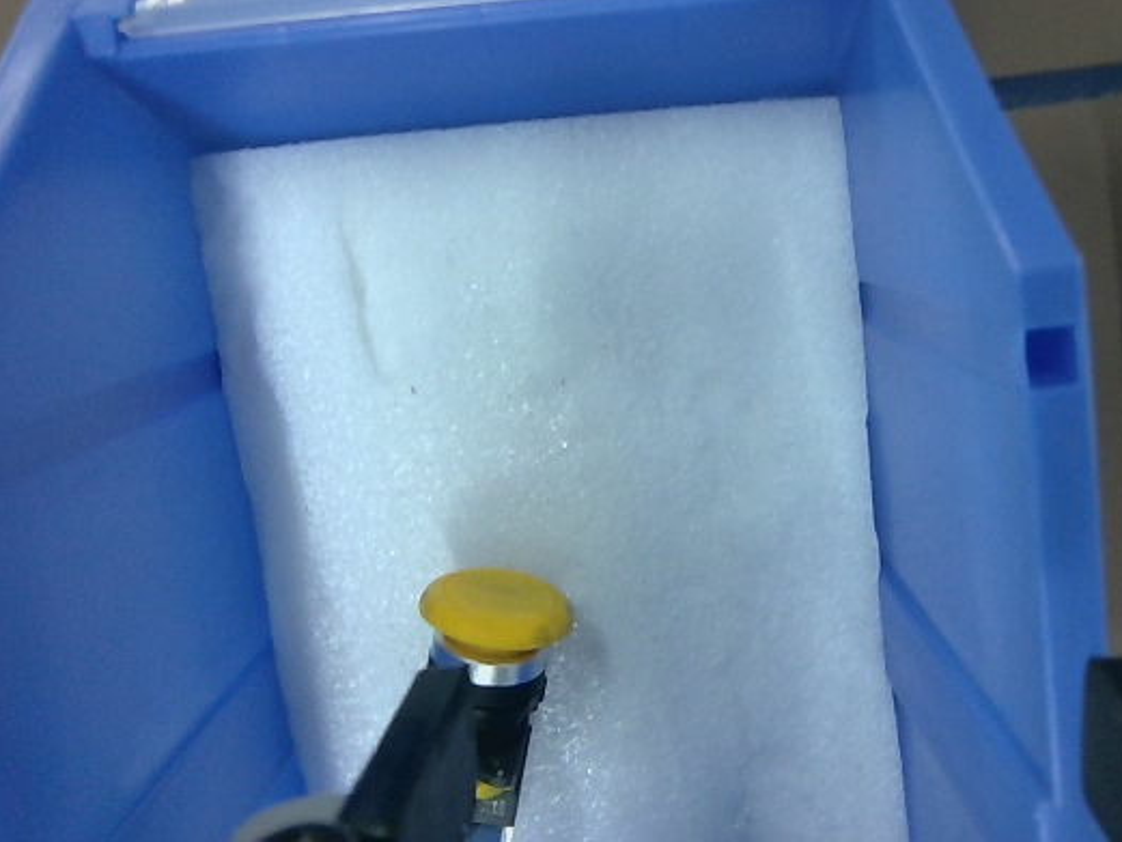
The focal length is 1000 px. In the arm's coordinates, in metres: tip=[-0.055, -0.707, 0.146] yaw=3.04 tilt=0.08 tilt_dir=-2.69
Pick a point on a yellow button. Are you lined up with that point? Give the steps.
Yellow button: at (494, 614)
Spot straight below the gripper: (713, 508)
Offset right in the picture ≈ -0.056 m
Offset up in the picture ≈ -0.018 m
Picture right, in the arm's axes = (cos(yaw), sin(yaw)) = (cos(3.04), sin(3.04)) = (-0.995, 0.101)
Picture up, in the arm's axes = (-sin(yaw), cos(yaw)) = (-0.101, -0.995)
Move = offset right * picture right + offset up * picture up = -0.056 * (-0.995, 0.101) + (-0.018) * (-0.101, -0.995) = (0.058, 0.012) m
New position = tip + move = (-0.055, -0.707) + (0.058, 0.012) = (0.003, -0.695) m
Distance to move = sqrt(0.058^2 + 0.012^2) = 0.059 m
Lined up (within 0.02 m)? 0.059 >= 0.02, so no
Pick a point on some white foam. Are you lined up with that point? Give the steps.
White foam: at (550, 347)
Spot straight below the gripper: (713, 508)
Offset right in the picture ≈ -0.044 m
Offset up in the picture ≈ 0.046 m
Picture right, in the arm's axes = (cos(yaw), sin(yaw)) = (cos(3.04), sin(3.04)) = (-0.995, 0.101)
Picture up, in the arm's axes = (-sin(yaw), cos(yaw)) = (-0.101, -0.995)
Move = offset right * picture right + offset up * picture up = -0.044 * (-0.995, 0.101) + 0.046 * (-0.101, -0.995) = (0.039, -0.050) m
New position = tip + move = (-0.055, -0.707) + (0.039, -0.050) = (-0.016, -0.757) m
Distance to move = sqrt(0.039^2 + (-0.050)^2) = 0.063 m
Lined up (within 0.02 m)? 0.063 >= 0.02, so no
